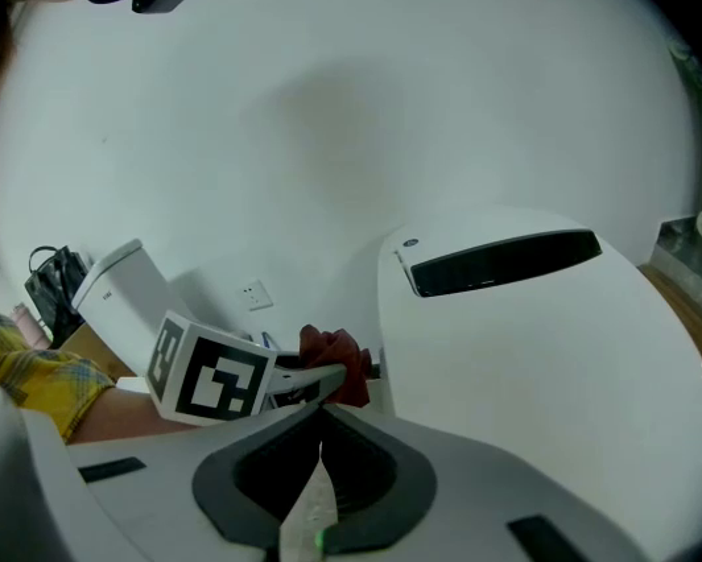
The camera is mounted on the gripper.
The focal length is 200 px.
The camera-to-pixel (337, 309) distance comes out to 50.7 centimeters.
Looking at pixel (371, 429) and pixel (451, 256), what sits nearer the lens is pixel (371, 429).
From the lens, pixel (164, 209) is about 35.9 centimeters away.
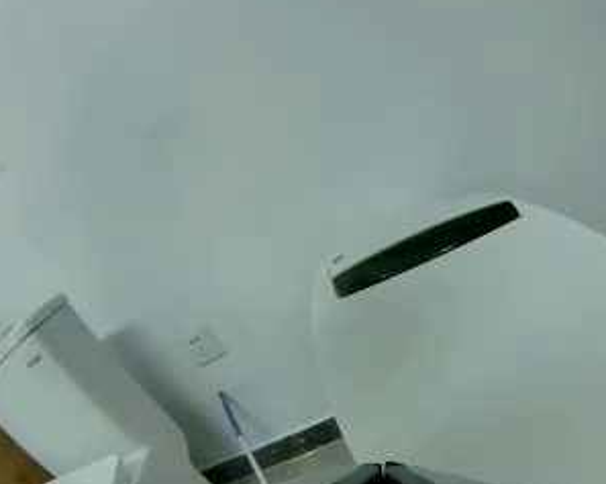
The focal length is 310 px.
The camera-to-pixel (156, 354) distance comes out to 70.1 centimeters.
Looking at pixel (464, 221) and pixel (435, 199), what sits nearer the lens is pixel (464, 221).
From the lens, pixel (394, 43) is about 55.0 centimeters away.
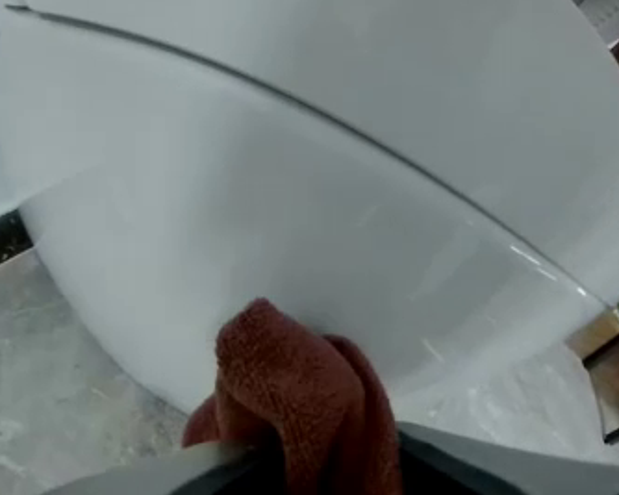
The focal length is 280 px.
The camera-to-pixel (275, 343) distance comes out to 8.9 centimeters.
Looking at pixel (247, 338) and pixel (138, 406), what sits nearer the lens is pixel (247, 338).
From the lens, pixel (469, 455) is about 5.9 centimeters away.
